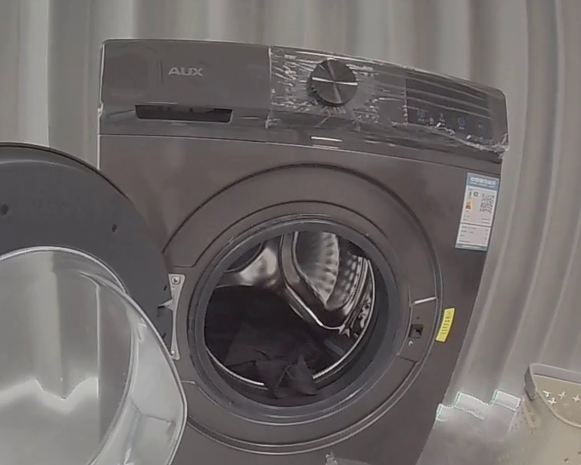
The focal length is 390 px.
Quick one: depth of the surface at x=380, y=436? 655 millimeters
Is it the case that the surface at x=67, y=366 is closer to the camera than the surface at x=407, y=186? Yes
Please compute the straight-line distance between the surface at x=91, y=107 and the surface at x=371, y=450. 932 millimeters
